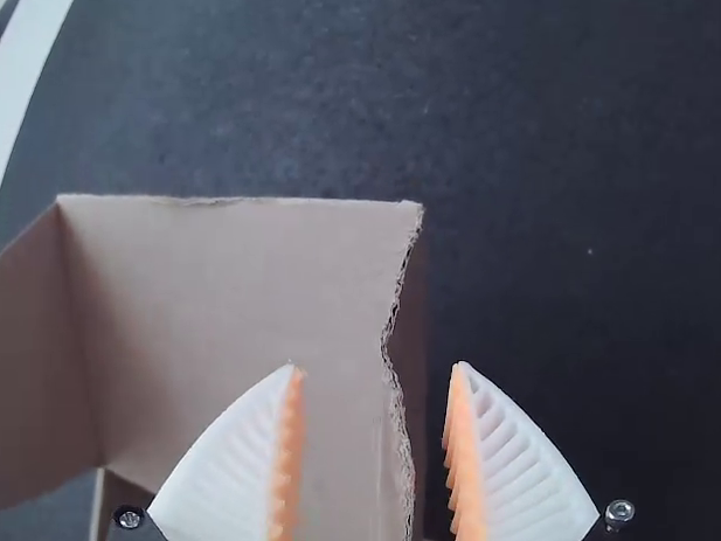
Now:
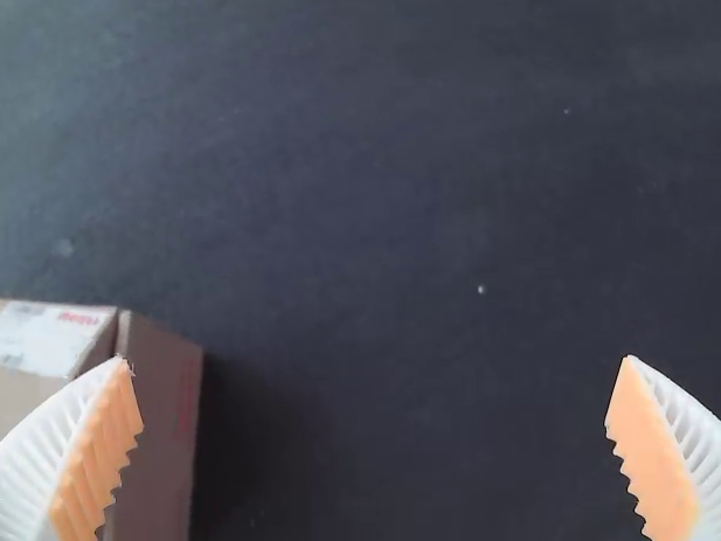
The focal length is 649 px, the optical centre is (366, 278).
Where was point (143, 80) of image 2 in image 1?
[460, 153]
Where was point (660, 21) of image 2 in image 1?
out of view
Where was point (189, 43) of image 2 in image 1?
[529, 107]
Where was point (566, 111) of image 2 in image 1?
out of view
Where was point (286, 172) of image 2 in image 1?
[673, 363]
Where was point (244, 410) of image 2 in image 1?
out of view
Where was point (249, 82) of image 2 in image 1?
[625, 197]
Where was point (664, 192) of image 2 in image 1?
out of view
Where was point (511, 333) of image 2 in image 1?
out of view
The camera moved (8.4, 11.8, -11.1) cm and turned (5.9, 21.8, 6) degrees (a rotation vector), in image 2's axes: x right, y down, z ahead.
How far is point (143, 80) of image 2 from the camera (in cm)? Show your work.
Match in image 1: (460, 153)
Lens distortion: too large to triangulate
Depth ≈ 43.1 cm
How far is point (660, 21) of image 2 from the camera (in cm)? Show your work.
Match in image 1: out of view, so can't triangulate
Depth ≈ 38.0 cm
